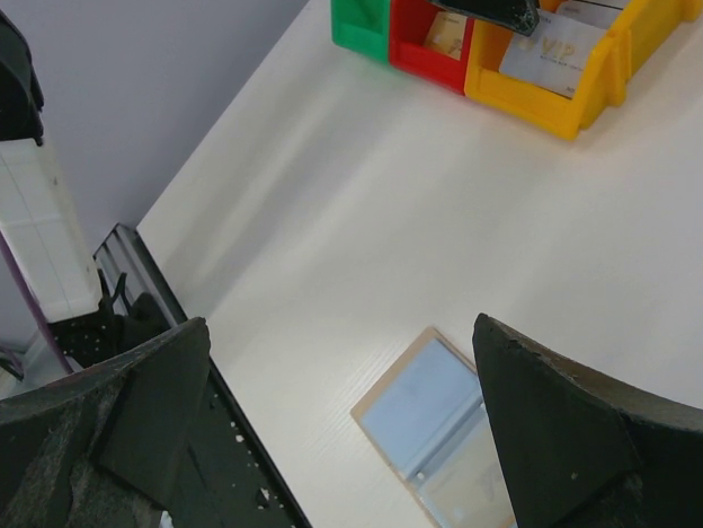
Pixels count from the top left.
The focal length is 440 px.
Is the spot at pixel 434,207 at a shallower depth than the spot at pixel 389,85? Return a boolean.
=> True
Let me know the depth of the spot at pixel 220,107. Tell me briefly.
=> About 78.6 cm from the camera.
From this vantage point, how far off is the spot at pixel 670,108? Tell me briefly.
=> I'd say 34.0 cm.
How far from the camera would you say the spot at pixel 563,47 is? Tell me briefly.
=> Close to 38.3 cm.
